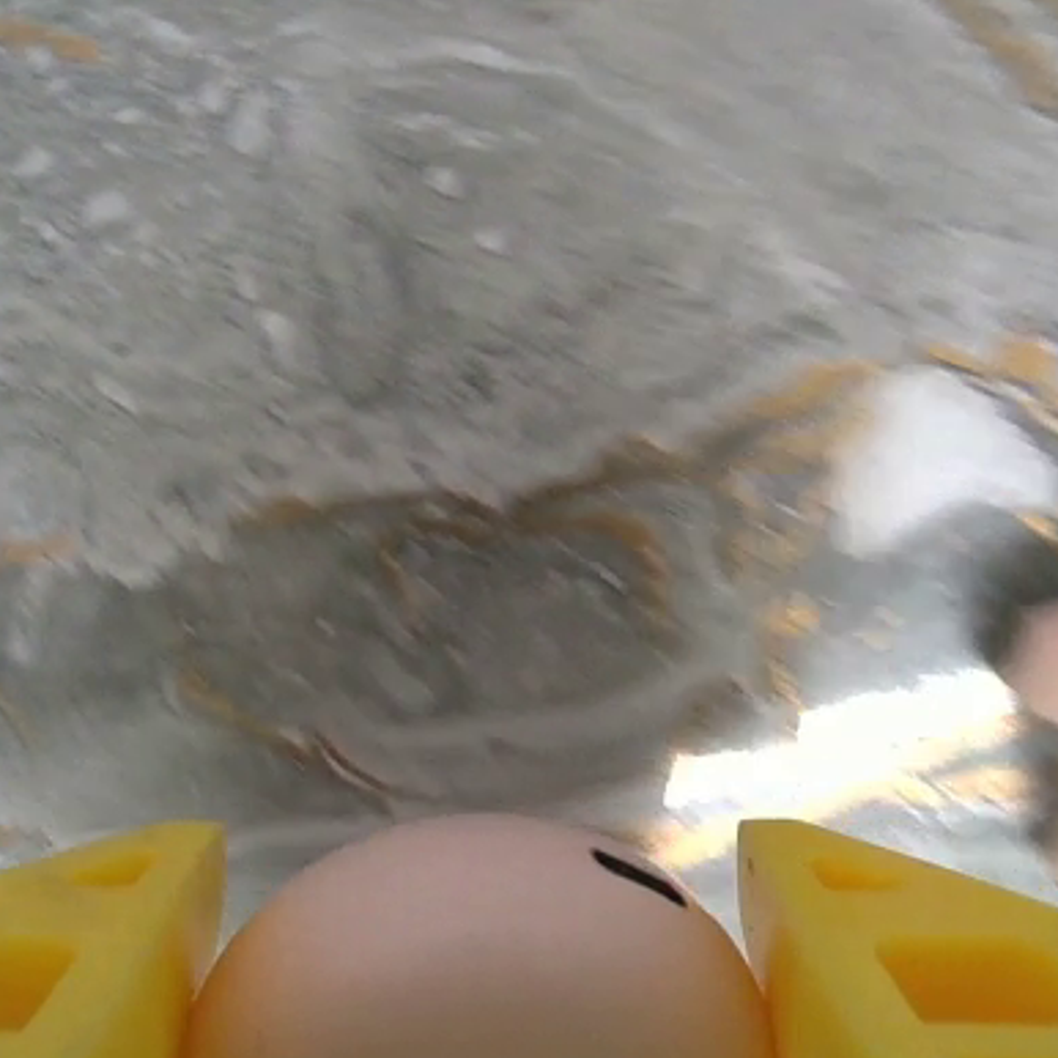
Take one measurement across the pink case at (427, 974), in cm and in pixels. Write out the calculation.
Actual size ≈ 3.9 cm
Opposite edges: (212, 974), (749, 974)
Size in pixels = 749 - 212 = 537 px
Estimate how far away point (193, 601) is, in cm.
11.0
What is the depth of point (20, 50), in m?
0.10
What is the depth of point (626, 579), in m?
0.11
